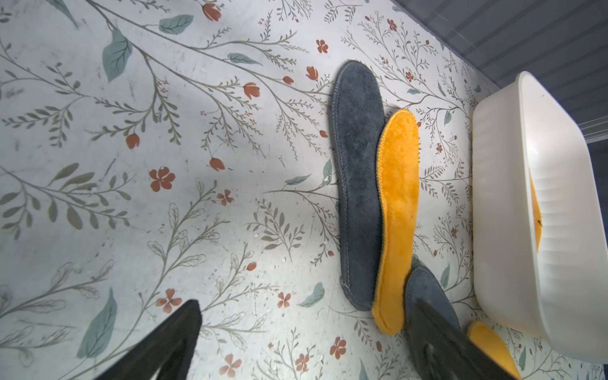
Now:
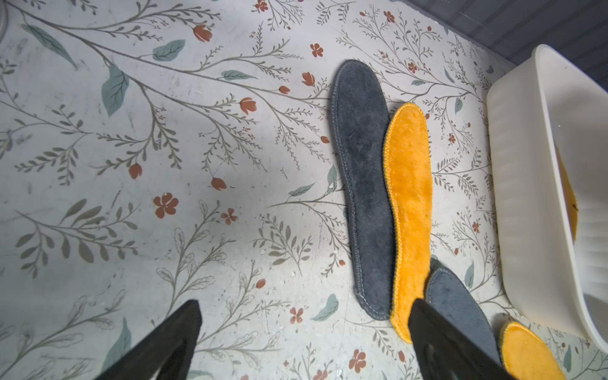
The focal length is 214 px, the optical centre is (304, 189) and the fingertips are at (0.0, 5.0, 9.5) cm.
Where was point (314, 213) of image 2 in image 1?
[308, 204]
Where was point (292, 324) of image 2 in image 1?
[279, 308]
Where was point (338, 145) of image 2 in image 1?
[336, 140]
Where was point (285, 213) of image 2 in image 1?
[280, 201]
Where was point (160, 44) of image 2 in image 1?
[167, 16]
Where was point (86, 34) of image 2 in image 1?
out of view
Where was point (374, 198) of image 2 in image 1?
[365, 194]
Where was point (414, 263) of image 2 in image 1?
[398, 259]
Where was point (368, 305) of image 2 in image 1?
[352, 295]
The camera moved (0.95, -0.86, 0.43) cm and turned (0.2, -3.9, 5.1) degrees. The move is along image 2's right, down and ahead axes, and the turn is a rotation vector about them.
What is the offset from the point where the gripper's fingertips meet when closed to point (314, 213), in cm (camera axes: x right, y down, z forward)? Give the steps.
Match in image 1: (308, 204)
Lens distortion: small
Corrected for the turn = (308, 204) rotated by (-0.2, 3.9, -5.1) degrees = (324, 204)
Shift in x = 324 - 314 = 10 px
Pixels from centre = 324 - 304 = 20 px
Depth = (focal length · move right - pixels from centre · move ahead) / shift = (214 · 0.95 - 20 · 0.43) / 10 = (203.3 - 8.6) / 10 = 194.7 / 10 = 19.5 cm
Right of the camera = (x - centre x) · depth / focal length = (314 - 304) · 19.5 / 214 = 0.9 cm
Down from the camera = (y - centre y) · depth / focal length = (213 - 189) · 19.5 / 214 = 2.2 cm
Offset = (right, down, depth) - fingertips = (0.9, 2.2, 19.5) - (0.0, 5.0, 9.5) = (0.9, -2.8, 10.0) cm
If I closed now, would that point be between the fingertips? no
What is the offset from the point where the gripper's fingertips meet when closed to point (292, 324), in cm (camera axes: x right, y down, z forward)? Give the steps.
Match in image 1: (279, 308)
Lens distortion: small
Corrected for the turn = (279, 308) rotated by (-0.2, 3.9, -5.1) degrees = (304, 310)
Shift in y = 310 - 324 = -14 px
Pixels from centre = 310 - 189 = 121 px
Depth = (focal length · move down - pixels from centre · move ahead) / shift = (214 · (-0.86) - 121 · 0.43) / (-14) = (-184.04 - 52.03) / (-14) = -236.07 / (-14) = 16.9 cm
Right of the camera ≈ -0.9 cm
Down from the camera ≈ 10.0 cm
Offset = (right, down, depth) - fingertips = (-0.9, 10.0, 16.9) - (0.0, 5.0, 9.5) = (-0.9, 5.0, 7.4) cm
If I closed now, would that point be between the fingertips? no
